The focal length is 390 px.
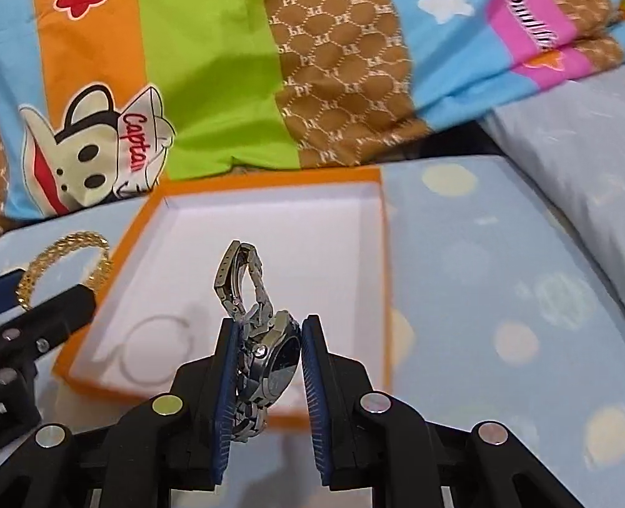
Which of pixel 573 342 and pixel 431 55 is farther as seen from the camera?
pixel 431 55

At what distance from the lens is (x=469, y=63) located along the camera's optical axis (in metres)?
0.360

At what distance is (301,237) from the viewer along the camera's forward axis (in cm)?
30.4

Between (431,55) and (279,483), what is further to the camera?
(431,55)

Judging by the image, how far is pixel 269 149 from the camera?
394mm

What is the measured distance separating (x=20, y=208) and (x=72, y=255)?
0.175 m

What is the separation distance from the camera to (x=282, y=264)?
288 mm

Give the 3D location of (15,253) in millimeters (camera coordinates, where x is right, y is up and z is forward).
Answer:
(-341, -3, 353)

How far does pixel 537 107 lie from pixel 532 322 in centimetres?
24.4

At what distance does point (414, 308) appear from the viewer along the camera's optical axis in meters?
0.242

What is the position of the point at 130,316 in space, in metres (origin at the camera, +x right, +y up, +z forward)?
(-0.137, -0.049, 0.269)

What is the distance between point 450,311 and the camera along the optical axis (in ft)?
0.774

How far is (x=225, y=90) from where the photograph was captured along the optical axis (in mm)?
384

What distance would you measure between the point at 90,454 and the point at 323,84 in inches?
14.70

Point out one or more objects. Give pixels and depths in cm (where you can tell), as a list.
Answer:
- silver metal watch (264, 347): 10.7 cm
- bangle (62, 250)

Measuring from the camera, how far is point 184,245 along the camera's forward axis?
31.6 centimetres

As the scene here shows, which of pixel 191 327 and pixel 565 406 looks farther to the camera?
pixel 191 327

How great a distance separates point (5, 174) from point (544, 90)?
0.692 meters
